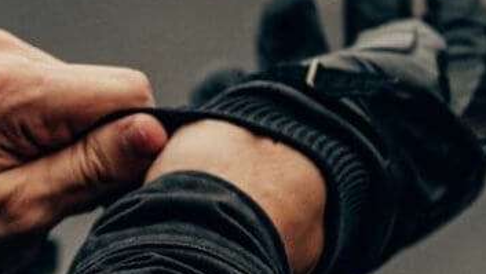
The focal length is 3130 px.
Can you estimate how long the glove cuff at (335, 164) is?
0.11 m
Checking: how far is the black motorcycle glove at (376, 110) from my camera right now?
1.60 m
